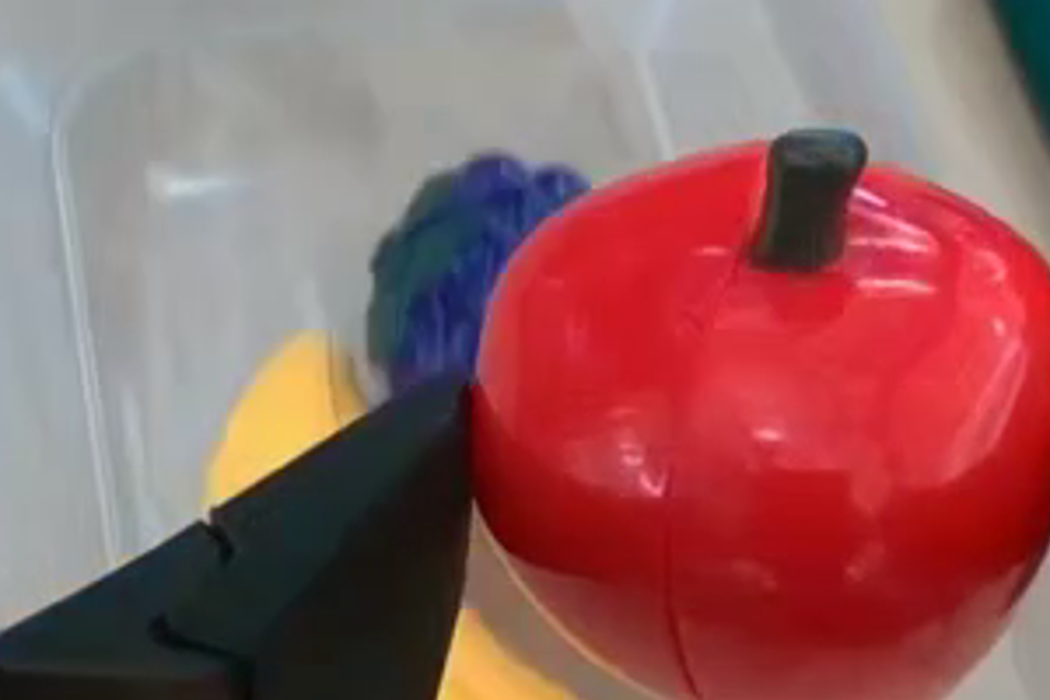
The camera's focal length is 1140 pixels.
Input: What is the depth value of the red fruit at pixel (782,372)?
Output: 0.090 meters.
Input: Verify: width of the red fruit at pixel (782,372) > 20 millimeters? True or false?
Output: True.
